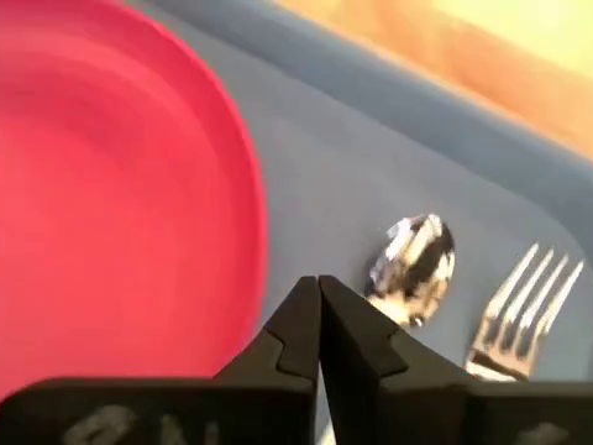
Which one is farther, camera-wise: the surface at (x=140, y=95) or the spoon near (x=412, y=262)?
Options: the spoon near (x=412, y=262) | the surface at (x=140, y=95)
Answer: the surface at (x=140, y=95)
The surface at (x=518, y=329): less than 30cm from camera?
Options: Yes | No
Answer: Yes
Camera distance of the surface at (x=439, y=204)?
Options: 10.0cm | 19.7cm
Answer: 19.7cm
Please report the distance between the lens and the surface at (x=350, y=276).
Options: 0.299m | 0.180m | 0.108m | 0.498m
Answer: 0.180m
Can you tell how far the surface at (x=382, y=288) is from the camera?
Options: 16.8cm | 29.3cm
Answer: 16.8cm
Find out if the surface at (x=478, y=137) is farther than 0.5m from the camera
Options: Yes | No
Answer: No
